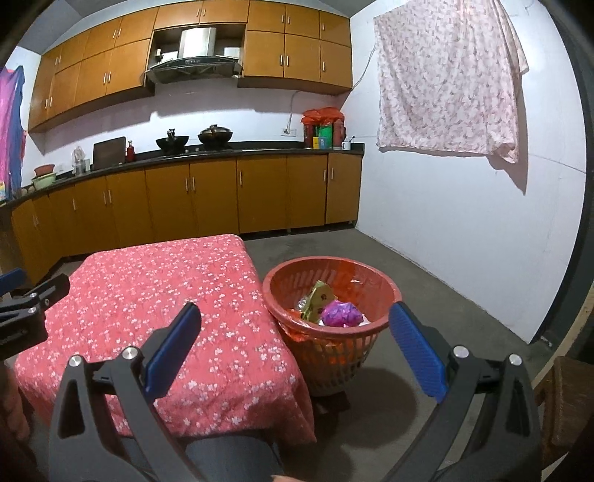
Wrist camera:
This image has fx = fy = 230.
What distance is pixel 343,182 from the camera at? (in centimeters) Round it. 203 centimeters
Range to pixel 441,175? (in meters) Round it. 1.20 meters
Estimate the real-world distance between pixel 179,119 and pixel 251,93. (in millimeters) 779 millimeters
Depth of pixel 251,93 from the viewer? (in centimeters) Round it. 194 centimeters
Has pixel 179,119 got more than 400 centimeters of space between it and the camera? no
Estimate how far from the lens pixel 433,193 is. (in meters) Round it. 1.30 meters
